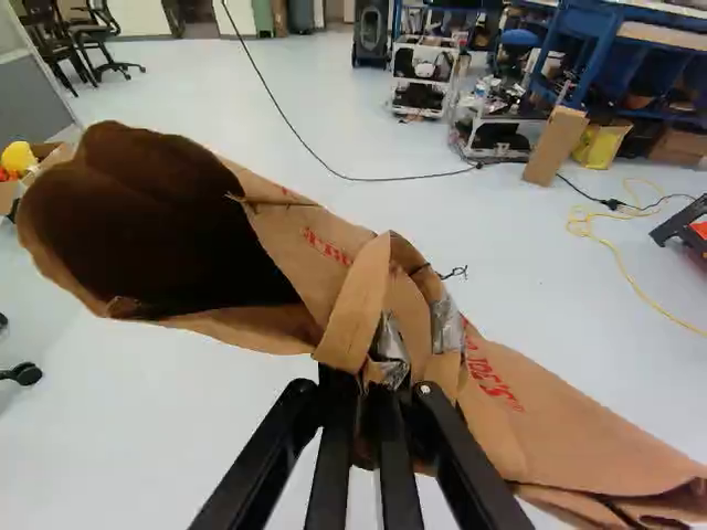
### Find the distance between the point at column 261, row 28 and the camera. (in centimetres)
about 480 centimetres

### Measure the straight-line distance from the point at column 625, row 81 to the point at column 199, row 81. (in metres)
about 4.38 metres

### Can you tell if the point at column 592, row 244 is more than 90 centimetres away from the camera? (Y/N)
Y

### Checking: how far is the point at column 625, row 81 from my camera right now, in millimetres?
about 1829 millimetres

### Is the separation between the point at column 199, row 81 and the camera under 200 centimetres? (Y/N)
N

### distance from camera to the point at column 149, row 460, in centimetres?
about 78 centimetres

